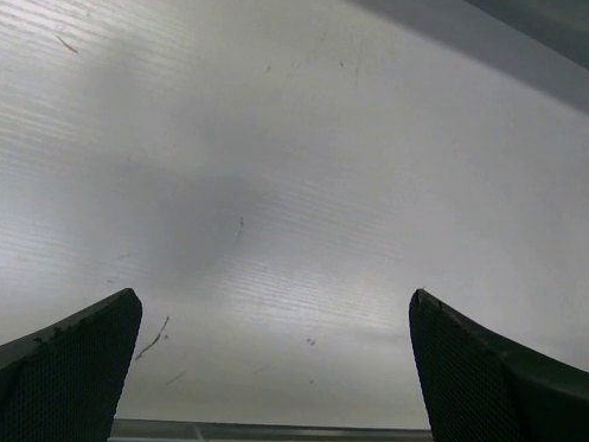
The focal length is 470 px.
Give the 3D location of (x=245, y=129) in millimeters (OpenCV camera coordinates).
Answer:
(-31, -59, 304)

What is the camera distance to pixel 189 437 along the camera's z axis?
1.171 feet

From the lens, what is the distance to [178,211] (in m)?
0.305

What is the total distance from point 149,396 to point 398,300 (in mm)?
213

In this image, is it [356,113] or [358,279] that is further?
[358,279]

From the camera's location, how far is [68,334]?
102 mm

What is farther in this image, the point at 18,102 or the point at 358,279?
the point at 358,279

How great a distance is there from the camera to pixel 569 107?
39.2cm

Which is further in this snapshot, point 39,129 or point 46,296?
point 46,296

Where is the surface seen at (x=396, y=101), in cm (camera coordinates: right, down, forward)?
(7.2, -8.5, 33.5)

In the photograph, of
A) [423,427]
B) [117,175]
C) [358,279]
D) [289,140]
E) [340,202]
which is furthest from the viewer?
[423,427]

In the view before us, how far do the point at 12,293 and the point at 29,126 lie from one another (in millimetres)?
104

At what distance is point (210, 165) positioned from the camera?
30.3cm

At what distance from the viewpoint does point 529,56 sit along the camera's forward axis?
0.363m

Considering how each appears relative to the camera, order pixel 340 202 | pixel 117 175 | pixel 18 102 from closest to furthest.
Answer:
pixel 18 102
pixel 117 175
pixel 340 202

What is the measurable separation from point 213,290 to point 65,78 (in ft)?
0.535

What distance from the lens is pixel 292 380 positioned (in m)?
0.381

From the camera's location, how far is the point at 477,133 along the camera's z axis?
0.367 metres

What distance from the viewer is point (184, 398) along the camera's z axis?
0.350m

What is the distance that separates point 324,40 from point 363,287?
187 millimetres

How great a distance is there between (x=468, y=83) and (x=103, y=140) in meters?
0.260

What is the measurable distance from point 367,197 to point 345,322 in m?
0.107

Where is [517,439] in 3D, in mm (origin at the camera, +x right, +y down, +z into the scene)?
(37, 36, 75)
